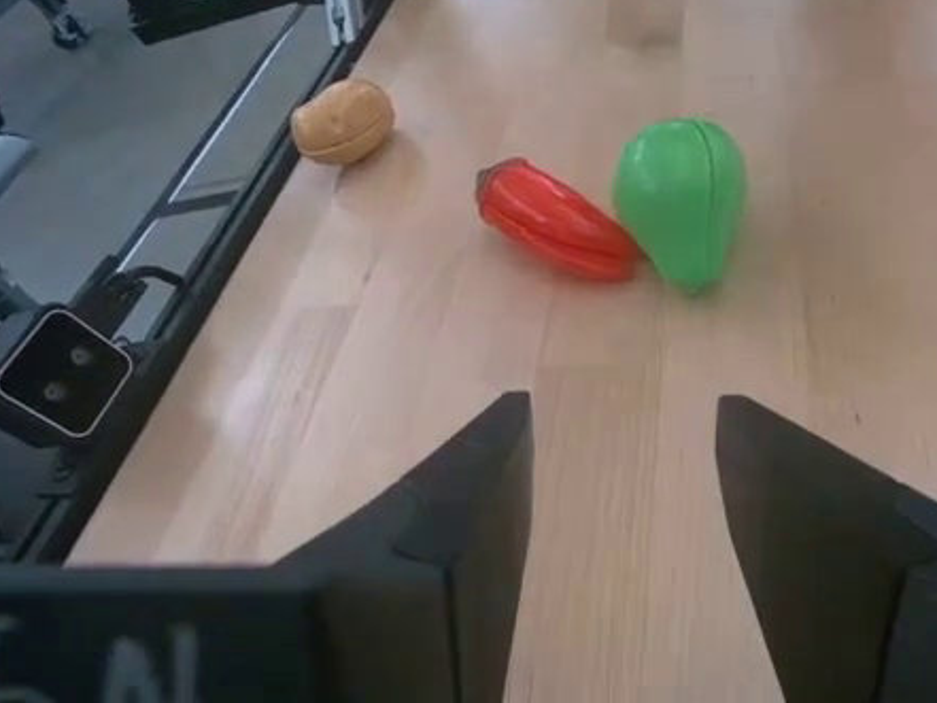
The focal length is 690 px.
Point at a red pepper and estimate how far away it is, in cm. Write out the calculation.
Pixel: (534, 207)
Opposite edges: (536, 256), (577, 191)
Apparent size = √((577 - 536)² + (256 - 191)²) = 77 px
Real size ≈ 3.1 cm
Distance from the camera = focal length · real size / apparent size = 690 · 3.1 / 77 = 27.8 cm
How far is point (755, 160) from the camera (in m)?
0.292
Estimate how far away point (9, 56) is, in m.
4.003
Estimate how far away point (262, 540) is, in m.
0.242
